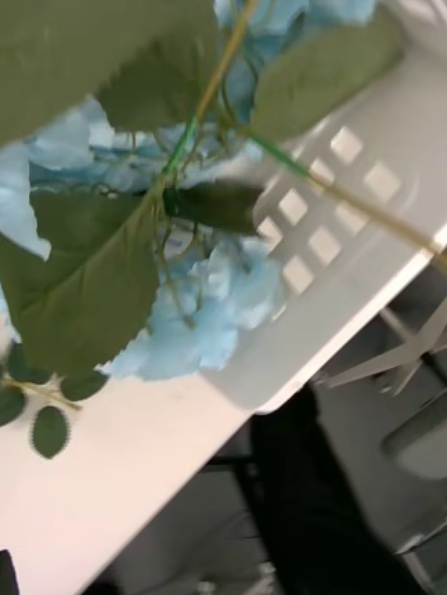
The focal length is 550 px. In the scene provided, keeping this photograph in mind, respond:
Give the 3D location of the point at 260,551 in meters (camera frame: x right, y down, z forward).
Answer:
(0.219, 1.480, 3.134)

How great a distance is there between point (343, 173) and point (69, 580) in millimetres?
625

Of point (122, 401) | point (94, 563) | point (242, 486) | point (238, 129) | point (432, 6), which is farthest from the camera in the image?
point (242, 486)

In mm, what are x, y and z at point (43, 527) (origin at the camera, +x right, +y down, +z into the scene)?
(-188, 243, 581)

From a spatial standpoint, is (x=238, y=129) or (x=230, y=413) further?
(x=230, y=413)

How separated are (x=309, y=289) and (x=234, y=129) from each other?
0.356ft

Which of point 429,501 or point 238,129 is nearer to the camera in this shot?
point 238,129

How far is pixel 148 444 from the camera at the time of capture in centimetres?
54.4

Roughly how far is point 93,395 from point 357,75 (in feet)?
0.994

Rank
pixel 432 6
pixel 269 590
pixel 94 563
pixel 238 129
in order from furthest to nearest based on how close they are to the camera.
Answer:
pixel 269 590
pixel 94 563
pixel 238 129
pixel 432 6

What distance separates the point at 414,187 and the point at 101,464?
15.75 inches

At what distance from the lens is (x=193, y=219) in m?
0.288

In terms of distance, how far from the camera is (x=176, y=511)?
2413 millimetres

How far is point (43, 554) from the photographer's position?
61.7 centimetres

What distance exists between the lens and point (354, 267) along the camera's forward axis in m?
0.308

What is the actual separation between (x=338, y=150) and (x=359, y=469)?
2.707 metres

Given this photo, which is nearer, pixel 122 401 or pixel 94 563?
pixel 122 401

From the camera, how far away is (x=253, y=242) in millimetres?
323

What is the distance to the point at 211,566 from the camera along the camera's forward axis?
3018 millimetres

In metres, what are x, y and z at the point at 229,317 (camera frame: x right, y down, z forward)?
(0.004, 0.011, 0.312)

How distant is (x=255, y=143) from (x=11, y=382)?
10.00 inches

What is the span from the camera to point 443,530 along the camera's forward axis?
4094mm

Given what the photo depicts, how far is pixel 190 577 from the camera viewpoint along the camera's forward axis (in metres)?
3.015
